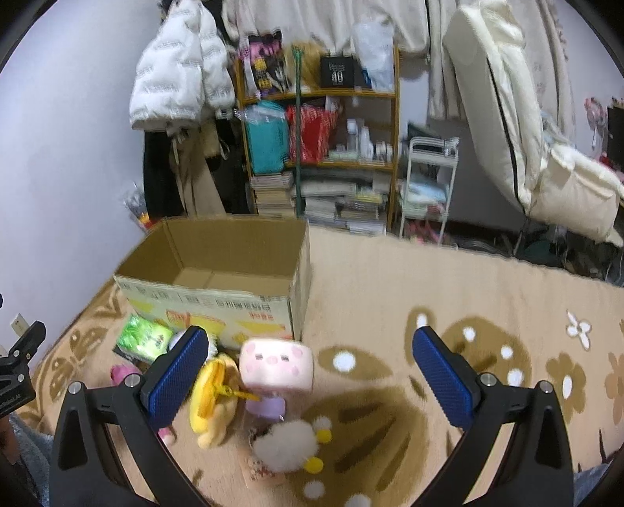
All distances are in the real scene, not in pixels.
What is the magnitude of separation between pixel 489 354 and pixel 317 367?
0.237m

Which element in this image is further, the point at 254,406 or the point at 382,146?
the point at 382,146

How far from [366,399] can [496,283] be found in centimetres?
33.2

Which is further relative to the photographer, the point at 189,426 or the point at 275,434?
the point at 189,426

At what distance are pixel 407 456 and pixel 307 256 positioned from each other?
27.0 centimetres

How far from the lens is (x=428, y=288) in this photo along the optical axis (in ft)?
1.199

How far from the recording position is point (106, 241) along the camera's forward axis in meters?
0.901

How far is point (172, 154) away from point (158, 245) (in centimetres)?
81.4

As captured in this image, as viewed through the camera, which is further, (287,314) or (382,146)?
(382,146)

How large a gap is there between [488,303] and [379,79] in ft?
2.969

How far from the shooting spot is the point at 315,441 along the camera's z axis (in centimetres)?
16.9

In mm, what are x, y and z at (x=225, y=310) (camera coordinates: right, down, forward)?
(-89, 59, 236)

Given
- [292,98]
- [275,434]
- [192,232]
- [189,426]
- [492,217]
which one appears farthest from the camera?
[492,217]

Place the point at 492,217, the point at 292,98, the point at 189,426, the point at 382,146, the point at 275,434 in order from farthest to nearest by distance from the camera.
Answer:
the point at 492,217
the point at 382,146
the point at 292,98
the point at 189,426
the point at 275,434

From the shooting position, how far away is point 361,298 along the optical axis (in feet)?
1.173

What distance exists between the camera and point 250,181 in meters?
1.124

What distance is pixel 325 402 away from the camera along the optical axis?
0.754 feet

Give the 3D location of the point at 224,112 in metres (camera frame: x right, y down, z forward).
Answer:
(-0.374, -0.607, 0.868)

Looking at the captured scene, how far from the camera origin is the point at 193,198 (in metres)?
1.093

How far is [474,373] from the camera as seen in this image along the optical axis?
62mm

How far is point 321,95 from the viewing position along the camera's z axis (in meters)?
0.856

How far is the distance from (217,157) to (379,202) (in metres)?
0.818

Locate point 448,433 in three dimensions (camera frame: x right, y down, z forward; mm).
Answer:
(149, 194, 177)
